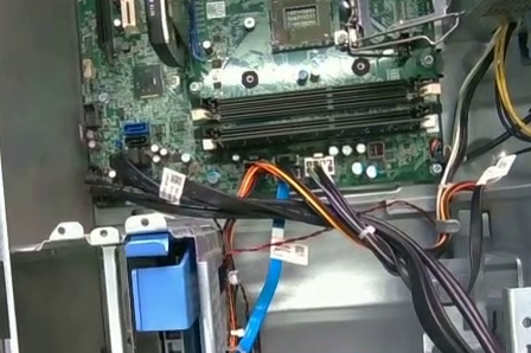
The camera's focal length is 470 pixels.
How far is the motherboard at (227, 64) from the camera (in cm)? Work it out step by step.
Physical size ≈ 24.7 cm
Edge pixels: (82, 64), (440, 64)
Apparent size = 440 - 82 = 358 px
Depth = focal length · physical size / apparent size = 470 · 24.7 / 358 = 32.4 cm
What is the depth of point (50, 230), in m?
0.255
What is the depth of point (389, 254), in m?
0.262
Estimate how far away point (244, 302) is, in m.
0.310
